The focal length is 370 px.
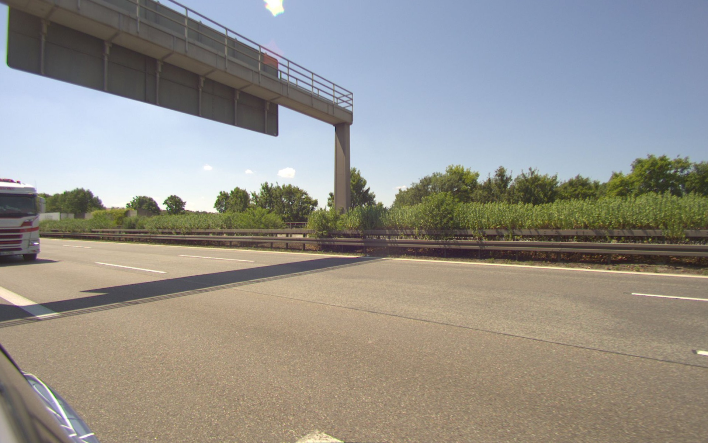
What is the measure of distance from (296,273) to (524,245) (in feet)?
25.4

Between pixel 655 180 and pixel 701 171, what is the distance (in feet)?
8.17

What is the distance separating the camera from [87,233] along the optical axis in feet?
126

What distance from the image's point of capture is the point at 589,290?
7.52m

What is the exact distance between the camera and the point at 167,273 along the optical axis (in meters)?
11.6

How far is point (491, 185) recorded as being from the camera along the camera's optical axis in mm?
35163

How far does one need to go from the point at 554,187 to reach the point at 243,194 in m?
43.6

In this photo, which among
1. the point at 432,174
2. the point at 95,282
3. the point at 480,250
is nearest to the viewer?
the point at 95,282

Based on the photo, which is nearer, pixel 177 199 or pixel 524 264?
pixel 524 264

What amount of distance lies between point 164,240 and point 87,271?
52.9 ft

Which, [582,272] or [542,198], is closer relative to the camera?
[582,272]

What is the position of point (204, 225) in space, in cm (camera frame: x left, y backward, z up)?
(1005, -2556, -38)

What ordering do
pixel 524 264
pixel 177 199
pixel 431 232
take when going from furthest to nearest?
pixel 177 199 → pixel 431 232 → pixel 524 264

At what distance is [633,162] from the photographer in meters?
28.5

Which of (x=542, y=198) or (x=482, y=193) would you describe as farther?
(x=482, y=193)

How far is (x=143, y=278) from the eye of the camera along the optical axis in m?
10.7

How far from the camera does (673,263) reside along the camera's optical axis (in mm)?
10465

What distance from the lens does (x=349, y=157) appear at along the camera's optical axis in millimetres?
19226

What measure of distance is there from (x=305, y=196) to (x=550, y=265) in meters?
42.4

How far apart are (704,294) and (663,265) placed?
395 cm

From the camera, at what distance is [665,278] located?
8858 millimetres

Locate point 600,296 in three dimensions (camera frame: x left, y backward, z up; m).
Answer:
(-4.76, -6.93, -1.40)

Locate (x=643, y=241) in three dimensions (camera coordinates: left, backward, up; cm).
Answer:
(-890, -1111, -63)
